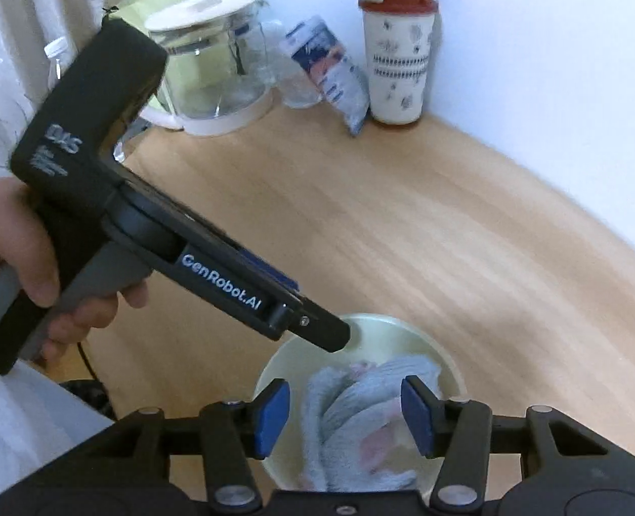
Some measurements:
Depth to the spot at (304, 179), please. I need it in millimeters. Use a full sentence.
Relative to the camera, the spot at (304, 179) sits at a depth of 400 millimeters.
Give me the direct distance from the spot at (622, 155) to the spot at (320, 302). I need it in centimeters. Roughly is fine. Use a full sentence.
The distance from the spot at (622, 155) to the spot at (320, 302) is 32 centimeters.
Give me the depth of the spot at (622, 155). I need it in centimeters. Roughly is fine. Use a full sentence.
From where the picture was taken, the spot at (622, 155) is about 27 centimeters away.
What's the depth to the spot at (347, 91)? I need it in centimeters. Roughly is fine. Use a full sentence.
The estimated depth of the spot at (347, 91) from the camera is 43 centimeters.
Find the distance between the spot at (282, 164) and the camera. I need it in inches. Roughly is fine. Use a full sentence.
The distance between the lens and the spot at (282, 164) is 17 inches.
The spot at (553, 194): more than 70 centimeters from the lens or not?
no
